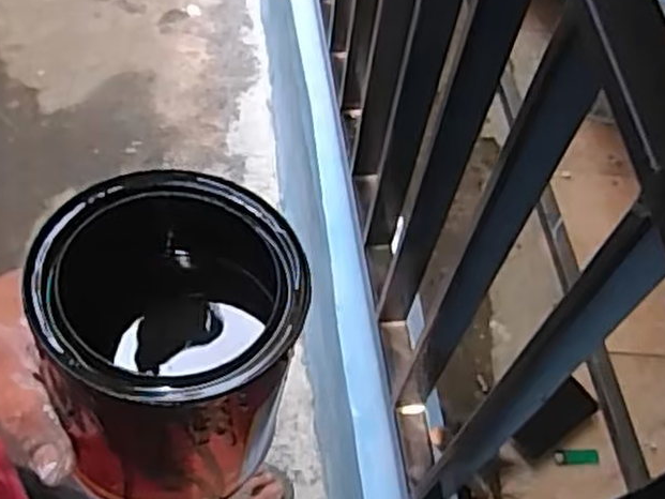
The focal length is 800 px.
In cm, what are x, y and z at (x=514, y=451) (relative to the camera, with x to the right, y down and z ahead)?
(31.7, 35.3, 139.3)

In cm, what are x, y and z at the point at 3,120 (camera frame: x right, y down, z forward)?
(-76.7, -30.0, 186.1)

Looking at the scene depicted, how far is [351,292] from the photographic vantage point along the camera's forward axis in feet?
3.362

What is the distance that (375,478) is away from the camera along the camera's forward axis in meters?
0.895

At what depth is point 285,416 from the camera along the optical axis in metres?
1.509

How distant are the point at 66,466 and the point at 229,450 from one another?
0.217 ft

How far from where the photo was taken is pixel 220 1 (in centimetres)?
206.2

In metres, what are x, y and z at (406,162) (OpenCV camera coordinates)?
(0.080, -0.095, 0.875)

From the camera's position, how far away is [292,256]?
32.0cm

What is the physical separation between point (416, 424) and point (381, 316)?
0.124 m

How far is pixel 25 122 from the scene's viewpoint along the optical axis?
6.134 ft

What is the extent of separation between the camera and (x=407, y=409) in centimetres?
84.1

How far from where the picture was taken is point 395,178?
2.922ft

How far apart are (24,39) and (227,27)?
0.500m

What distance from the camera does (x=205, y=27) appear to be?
199.2 cm
